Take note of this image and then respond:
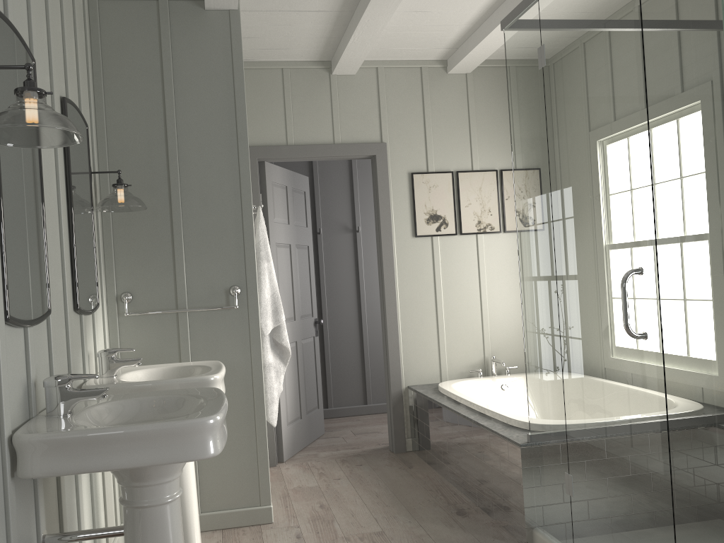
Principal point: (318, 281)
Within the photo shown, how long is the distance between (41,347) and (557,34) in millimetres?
2158

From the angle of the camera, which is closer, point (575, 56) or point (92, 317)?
point (575, 56)

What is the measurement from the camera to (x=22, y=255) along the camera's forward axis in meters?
1.78

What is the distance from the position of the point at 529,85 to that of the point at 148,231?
1.92 m

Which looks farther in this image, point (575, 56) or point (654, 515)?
point (575, 56)

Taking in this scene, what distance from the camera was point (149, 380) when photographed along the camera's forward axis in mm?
2824

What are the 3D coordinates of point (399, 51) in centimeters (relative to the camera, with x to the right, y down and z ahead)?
(56, -157, 429)

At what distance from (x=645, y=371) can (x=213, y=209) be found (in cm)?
212

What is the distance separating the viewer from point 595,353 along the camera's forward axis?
226 centimetres

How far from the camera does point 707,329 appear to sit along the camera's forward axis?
1.73 m

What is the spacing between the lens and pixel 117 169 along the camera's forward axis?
3.16 meters

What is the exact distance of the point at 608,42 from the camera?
2.08 meters

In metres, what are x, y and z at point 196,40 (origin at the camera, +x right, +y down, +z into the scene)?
(-0.63, -1.24, 3.23)

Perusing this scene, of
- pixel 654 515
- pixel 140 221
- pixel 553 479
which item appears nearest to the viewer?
pixel 654 515

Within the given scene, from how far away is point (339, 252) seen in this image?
5.71 m

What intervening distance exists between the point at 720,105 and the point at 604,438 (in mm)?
1184

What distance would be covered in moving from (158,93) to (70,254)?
1165mm

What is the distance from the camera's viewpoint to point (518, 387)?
4.34 meters

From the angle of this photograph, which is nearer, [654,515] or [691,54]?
[691,54]

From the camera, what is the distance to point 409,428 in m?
4.44

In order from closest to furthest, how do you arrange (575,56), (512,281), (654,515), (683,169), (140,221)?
(683,169)
(654,515)
(575,56)
(140,221)
(512,281)

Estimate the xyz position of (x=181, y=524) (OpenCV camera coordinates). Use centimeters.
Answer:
(-41, 73, 187)

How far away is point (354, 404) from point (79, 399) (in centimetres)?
409
